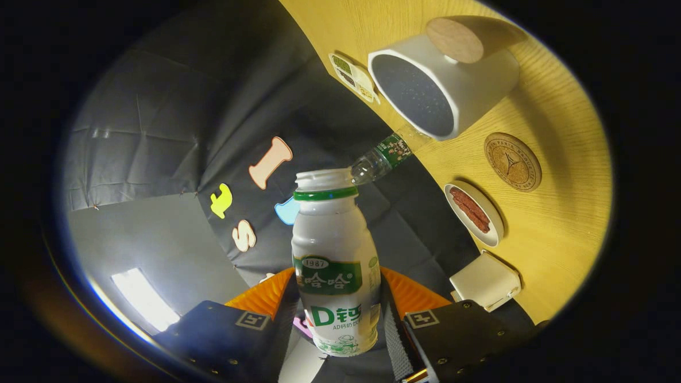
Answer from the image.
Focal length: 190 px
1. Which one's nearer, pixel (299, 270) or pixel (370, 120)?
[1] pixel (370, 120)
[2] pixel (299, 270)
2
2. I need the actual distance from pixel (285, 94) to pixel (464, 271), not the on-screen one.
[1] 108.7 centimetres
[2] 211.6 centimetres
1
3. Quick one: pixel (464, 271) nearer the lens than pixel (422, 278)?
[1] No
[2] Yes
2
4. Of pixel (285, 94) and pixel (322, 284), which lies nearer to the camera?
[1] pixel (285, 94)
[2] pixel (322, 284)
2
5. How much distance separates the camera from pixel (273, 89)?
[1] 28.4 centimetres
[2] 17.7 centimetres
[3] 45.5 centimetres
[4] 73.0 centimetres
4
